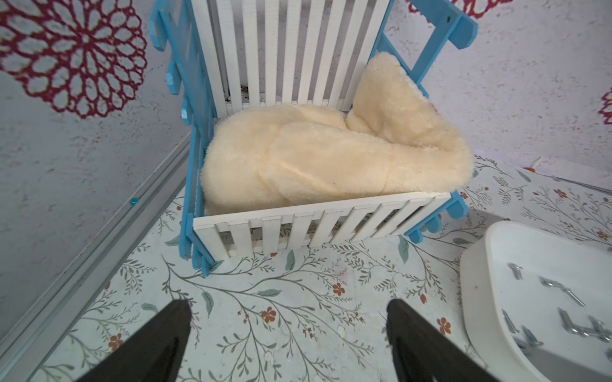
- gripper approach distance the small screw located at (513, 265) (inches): 6
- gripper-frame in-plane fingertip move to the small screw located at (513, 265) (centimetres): right: 29, down: 12
